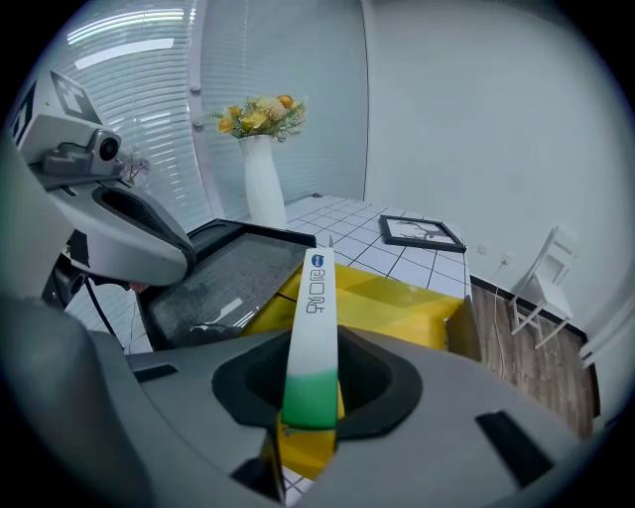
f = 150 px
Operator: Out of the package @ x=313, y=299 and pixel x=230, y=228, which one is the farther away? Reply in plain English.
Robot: Pixel x=230, y=228, by depth.
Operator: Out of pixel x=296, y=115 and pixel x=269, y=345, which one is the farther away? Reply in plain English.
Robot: Pixel x=296, y=115, by depth.
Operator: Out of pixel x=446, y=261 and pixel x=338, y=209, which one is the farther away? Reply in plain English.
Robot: Pixel x=338, y=209, by depth.
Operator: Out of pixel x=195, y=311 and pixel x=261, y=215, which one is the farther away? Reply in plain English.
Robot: Pixel x=261, y=215, by depth.
